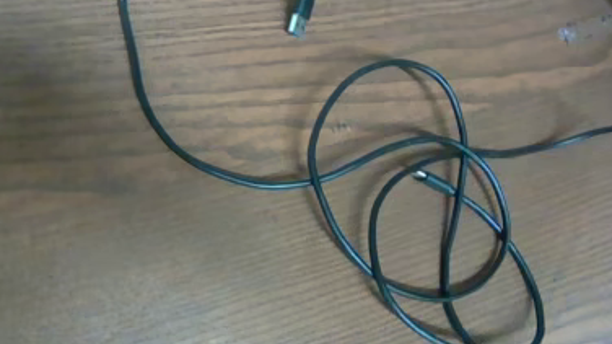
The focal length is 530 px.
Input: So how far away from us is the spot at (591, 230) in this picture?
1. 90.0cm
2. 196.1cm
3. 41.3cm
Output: 3
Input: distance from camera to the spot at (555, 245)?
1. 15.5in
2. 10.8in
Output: 1
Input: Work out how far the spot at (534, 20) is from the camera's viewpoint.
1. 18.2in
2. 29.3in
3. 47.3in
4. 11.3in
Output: 1
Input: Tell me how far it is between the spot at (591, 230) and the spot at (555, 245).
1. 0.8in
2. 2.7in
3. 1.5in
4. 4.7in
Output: 3
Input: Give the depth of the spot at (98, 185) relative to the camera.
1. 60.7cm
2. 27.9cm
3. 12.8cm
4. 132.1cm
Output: 2
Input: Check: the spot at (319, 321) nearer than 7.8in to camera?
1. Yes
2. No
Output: 2
